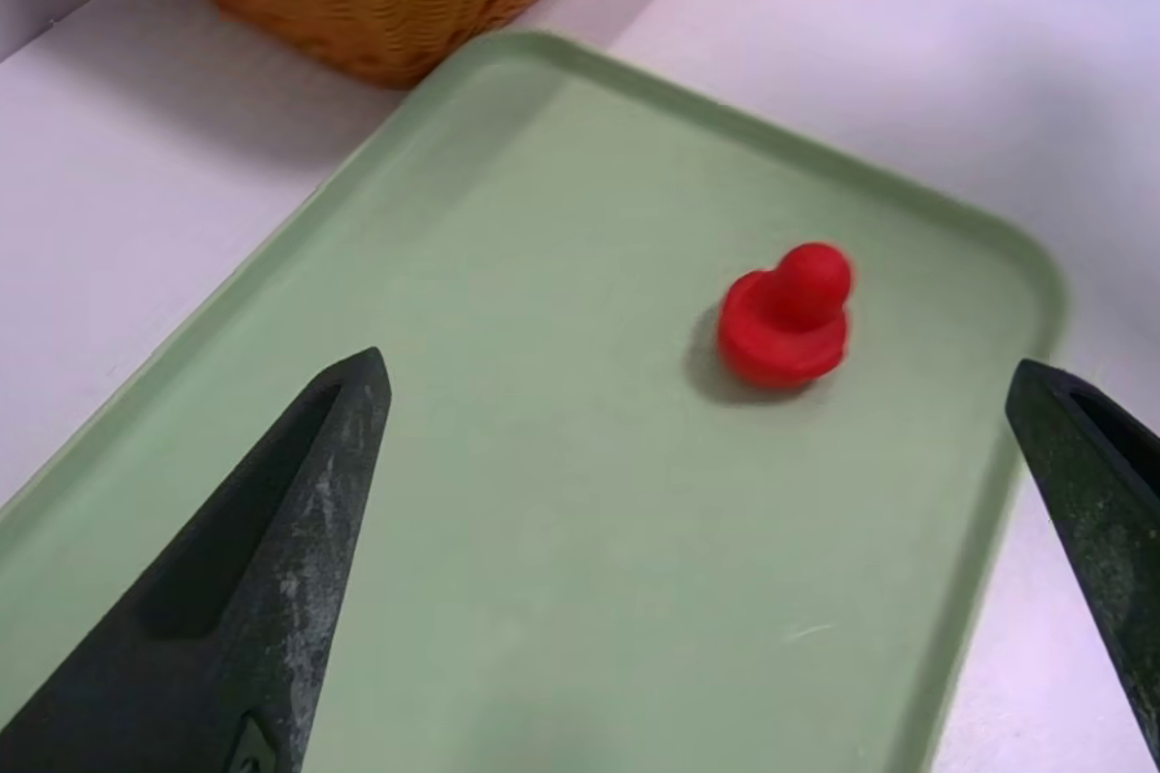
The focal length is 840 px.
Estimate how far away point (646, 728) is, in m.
0.237
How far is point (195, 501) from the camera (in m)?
0.261
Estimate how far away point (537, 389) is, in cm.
28.9
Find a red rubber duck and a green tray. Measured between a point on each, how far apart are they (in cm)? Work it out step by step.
Red rubber duck: at (781, 332), depth ≈ 27.9 cm
Green tray: at (671, 559), depth ≈ 26.2 cm
Offset in the image plane ≈ 8.2 cm
Depth offset = 27.9 - 26.2 = 1.7 cm
Total distance = sqrt(offset in the image plane^2 + depth offset^2) = sqrt(8.2^2 + 1.7^2) = 8.4 cm
